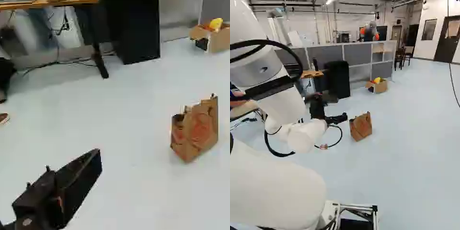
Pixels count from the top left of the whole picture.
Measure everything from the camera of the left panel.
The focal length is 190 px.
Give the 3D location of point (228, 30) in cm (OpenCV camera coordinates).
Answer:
(136.2, -106.2, 200.4)

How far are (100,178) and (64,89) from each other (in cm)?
107.5

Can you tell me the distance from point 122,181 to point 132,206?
0.160 metres

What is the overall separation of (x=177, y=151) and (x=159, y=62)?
4.384 feet

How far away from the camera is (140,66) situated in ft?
6.900

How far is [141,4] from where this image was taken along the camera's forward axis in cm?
179.0

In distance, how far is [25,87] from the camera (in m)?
2.083

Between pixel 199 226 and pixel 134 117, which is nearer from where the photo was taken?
pixel 199 226

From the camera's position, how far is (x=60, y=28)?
2.194 m

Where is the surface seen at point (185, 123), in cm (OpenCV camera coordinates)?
(36.5, 4.3, 93.5)

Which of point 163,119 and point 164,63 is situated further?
point 164,63

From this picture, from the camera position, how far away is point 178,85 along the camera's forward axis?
1715 millimetres

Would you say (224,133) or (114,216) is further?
(224,133)

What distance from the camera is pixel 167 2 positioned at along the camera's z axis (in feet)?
7.297

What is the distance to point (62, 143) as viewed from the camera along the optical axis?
4.669ft

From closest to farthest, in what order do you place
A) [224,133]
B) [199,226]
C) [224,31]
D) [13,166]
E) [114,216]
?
[199,226], [114,216], [224,133], [13,166], [224,31]

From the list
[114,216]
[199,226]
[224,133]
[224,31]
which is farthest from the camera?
[224,31]

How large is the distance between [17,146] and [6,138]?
0.474 feet

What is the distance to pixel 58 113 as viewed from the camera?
1.681 metres

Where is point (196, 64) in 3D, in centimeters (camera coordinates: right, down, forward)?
(89.8, -58.4, 197.4)

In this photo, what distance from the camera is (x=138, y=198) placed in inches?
39.11

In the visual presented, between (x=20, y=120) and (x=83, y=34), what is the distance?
1.157 meters

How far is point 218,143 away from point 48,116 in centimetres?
130.4
